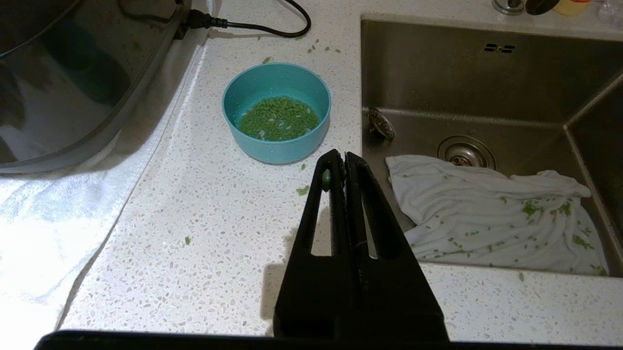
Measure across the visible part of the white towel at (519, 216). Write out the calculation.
Physical span ~ 32.9 cm
Endpoints: (399, 206), (592, 222)
Span in the image = sqrt((592 - 399)**2 + (222 - 206)**2) = 194 px
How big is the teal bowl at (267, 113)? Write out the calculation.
Physical span ~ 10.4 cm
Endpoints: (223, 113), (329, 113)
Span in the image = 329 - 223 = 106 px
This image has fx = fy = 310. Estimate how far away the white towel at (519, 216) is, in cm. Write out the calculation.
Depth = focal length * physical span / span in the image = 310 * 32.9 / 194 = 52.6 cm
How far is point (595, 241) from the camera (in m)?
0.497
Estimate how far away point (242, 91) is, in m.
0.328
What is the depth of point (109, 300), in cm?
25.2
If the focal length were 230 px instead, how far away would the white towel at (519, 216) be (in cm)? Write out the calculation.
Depth = focal length * physical span / span in the image = 230 * 32.9 / 194 = 39.0 cm
